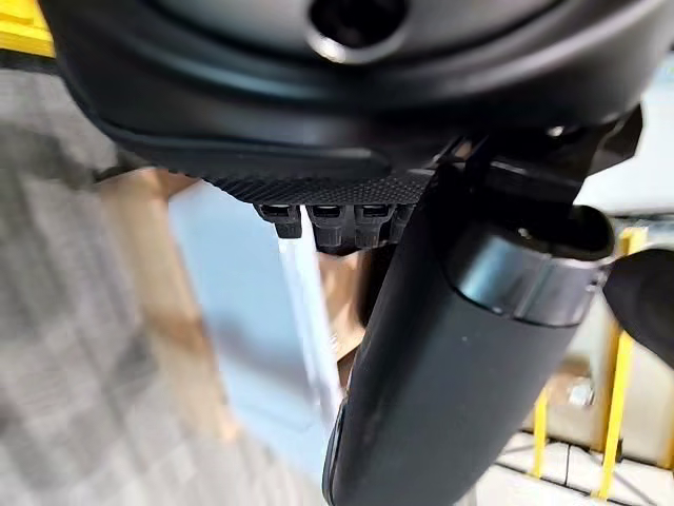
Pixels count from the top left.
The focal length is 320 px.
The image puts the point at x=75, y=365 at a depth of 56.2 cm.
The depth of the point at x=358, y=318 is 53.5 cm.
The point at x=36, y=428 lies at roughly 51.8 cm from the camera.
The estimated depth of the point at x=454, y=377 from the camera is 6.2 cm.
